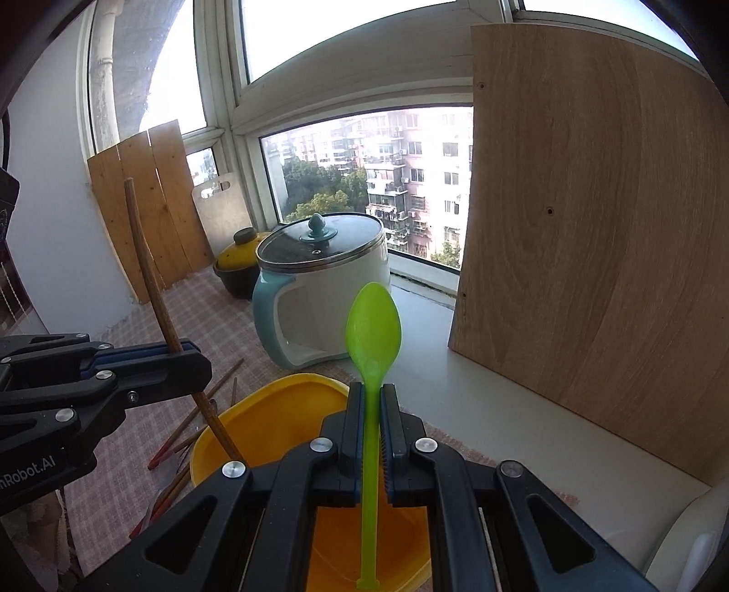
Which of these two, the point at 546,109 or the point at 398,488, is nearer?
the point at 398,488

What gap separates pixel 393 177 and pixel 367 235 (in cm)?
21.4

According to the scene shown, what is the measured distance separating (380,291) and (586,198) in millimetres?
217

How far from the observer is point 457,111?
0.30m

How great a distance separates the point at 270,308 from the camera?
0.28 metres

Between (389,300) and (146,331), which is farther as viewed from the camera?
(146,331)

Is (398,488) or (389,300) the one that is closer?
(398,488)

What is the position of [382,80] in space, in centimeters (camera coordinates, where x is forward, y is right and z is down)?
(28.4, 2.2, -32.6)

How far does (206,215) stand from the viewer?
2.134 feet

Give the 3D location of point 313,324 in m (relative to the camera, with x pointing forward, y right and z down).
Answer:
(0.326, -0.063, 0.008)

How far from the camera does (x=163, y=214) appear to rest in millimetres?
559

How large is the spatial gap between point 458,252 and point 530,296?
213 mm

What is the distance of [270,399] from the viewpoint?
6.79 inches

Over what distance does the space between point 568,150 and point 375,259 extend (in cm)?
24.3

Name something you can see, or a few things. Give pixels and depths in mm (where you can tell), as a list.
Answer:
- green plastic spoon [374, 328]: 127 mm
- bin [274, 401]: 175 mm
- chopstick [146, 264]

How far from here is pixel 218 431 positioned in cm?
12.0

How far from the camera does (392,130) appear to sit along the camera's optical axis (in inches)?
15.67

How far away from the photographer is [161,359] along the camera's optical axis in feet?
0.29
